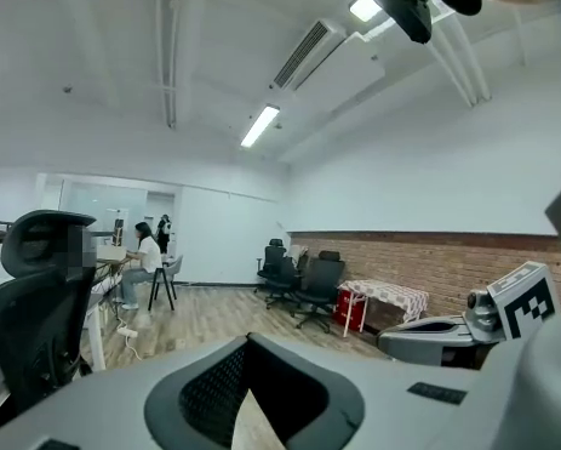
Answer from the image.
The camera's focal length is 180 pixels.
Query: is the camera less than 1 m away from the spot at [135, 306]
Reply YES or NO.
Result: NO.
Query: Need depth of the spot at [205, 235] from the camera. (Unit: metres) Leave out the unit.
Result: 3.47
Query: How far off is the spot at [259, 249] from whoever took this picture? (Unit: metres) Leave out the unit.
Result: 3.99
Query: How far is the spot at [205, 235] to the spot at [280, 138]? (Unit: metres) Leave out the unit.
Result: 2.47
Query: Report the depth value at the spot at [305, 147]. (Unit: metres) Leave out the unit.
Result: 3.59
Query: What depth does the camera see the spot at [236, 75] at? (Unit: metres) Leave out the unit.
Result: 2.13
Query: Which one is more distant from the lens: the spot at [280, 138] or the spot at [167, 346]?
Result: spot at [280, 138]
